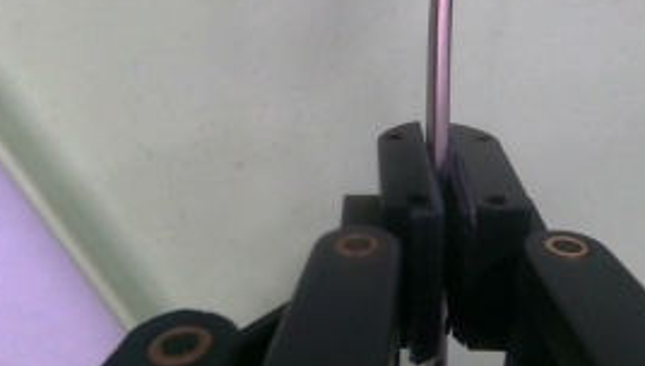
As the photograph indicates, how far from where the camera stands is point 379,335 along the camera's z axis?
6.1 centimetres

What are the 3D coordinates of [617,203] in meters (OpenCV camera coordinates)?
(0.083, 0.006, 0.138)

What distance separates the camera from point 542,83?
0.454ft

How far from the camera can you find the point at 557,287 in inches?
2.60

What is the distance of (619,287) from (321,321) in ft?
0.13

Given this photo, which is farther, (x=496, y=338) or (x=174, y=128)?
(x=174, y=128)

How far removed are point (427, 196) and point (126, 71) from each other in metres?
0.08

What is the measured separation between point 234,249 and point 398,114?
5.3 cm

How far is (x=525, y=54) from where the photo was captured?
0.14 m

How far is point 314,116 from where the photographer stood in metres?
0.13

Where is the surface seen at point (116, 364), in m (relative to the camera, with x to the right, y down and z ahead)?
(-0.024, 0.021, 0.063)

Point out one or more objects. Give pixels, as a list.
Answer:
- narrow handle (441,39)

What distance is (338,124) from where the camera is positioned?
133 mm

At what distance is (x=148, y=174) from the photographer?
5.03 inches

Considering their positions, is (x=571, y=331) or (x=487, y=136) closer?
(x=571, y=331)

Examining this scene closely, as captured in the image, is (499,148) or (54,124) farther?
(54,124)

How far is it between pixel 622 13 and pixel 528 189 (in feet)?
0.19

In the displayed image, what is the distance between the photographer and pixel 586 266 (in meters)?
0.07
